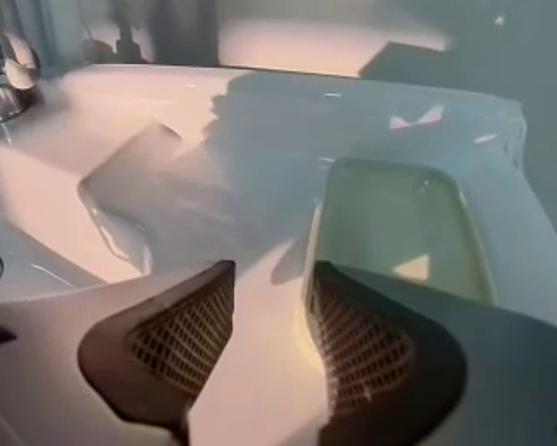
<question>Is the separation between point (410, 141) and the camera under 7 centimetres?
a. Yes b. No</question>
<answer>b. No</answer>
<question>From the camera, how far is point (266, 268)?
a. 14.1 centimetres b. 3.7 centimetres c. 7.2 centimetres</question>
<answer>a. 14.1 centimetres</answer>
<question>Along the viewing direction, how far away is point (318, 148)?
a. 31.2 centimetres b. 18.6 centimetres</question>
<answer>b. 18.6 centimetres</answer>
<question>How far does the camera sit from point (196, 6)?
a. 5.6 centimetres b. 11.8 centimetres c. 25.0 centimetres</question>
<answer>c. 25.0 centimetres</answer>
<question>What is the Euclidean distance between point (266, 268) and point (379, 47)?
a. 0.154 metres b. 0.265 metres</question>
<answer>b. 0.265 metres</answer>
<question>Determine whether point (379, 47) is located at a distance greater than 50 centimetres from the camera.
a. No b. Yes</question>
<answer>a. No</answer>
